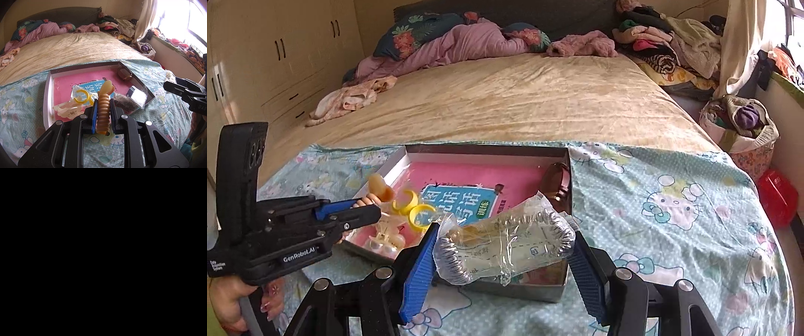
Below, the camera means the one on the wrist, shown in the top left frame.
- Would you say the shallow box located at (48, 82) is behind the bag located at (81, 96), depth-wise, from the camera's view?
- Yep.
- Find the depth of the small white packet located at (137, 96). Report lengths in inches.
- 7.3 in.
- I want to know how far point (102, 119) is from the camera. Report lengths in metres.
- 0.092 m.
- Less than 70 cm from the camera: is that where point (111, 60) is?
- Yep.
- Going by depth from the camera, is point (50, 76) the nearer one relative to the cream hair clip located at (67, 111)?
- Nope.
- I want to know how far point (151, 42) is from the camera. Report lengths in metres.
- 1.440 m.
